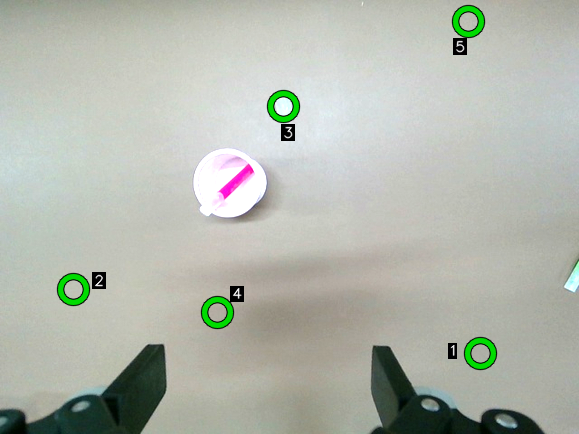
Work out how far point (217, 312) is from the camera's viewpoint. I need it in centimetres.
59.2 cm
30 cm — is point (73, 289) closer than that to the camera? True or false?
false
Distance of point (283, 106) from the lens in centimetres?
54.5 cm
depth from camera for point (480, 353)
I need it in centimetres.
58.6 cm
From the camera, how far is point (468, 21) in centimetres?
52.0 cm
